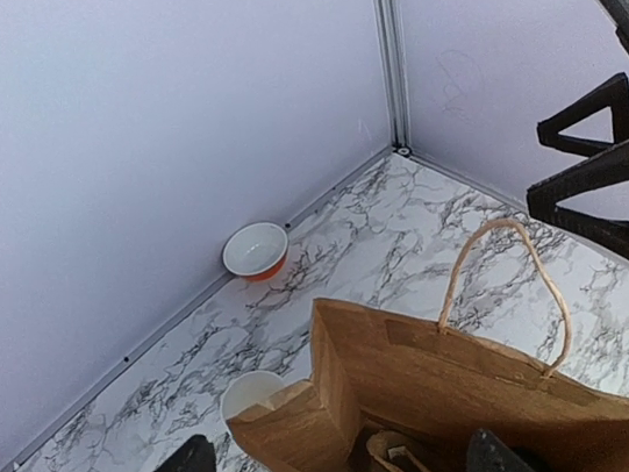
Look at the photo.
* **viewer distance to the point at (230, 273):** 72.3 centimeters.
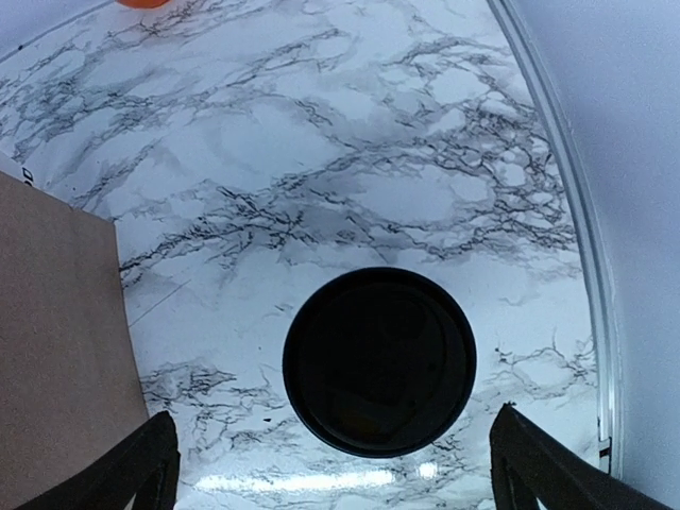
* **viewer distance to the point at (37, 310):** 16.7 centimeters.
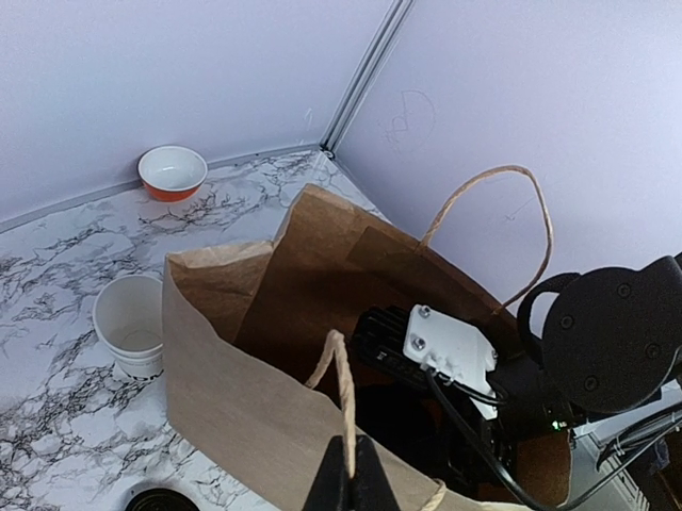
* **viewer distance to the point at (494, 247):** 70.0 centimeters.
